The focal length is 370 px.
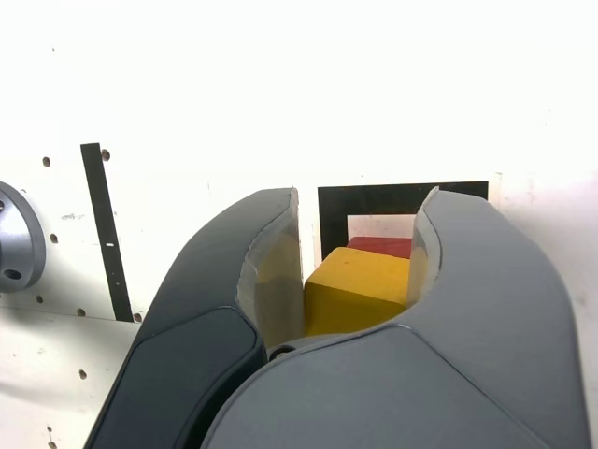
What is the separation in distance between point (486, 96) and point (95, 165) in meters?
0.275

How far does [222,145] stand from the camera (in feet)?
0.804

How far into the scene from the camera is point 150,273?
11.42 inches

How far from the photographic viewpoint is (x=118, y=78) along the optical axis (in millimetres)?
260

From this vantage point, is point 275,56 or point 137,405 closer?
point 137,405

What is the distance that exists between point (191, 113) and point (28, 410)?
0.375 m

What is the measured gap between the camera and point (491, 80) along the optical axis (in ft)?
0.617

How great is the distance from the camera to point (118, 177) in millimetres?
280

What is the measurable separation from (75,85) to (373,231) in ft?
0.808

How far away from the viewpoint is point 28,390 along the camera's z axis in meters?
0.380

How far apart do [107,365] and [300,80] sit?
29.9 cm

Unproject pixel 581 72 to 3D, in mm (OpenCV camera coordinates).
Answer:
(139, -74, 176)

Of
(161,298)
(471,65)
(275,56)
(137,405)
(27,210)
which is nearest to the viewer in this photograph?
(137,405)

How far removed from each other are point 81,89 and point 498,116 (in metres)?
0.284

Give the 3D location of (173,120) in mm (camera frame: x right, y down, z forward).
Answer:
(-85, -73, 253)

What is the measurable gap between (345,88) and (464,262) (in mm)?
162

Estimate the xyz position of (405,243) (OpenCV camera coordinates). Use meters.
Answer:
(0.064, 0.011, 0.212)

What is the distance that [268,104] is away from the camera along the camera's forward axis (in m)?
0.229

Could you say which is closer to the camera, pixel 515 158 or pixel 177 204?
pixel 515 158

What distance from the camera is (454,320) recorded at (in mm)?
63

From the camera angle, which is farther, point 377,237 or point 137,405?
point 377,237

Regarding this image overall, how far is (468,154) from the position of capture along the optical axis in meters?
0.199

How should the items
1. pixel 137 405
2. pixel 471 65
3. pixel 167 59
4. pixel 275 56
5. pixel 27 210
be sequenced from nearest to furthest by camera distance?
pixel 137 405 < pixel 471 65 < pixel 275 56 < pixel 167 59 < pixel 27 210
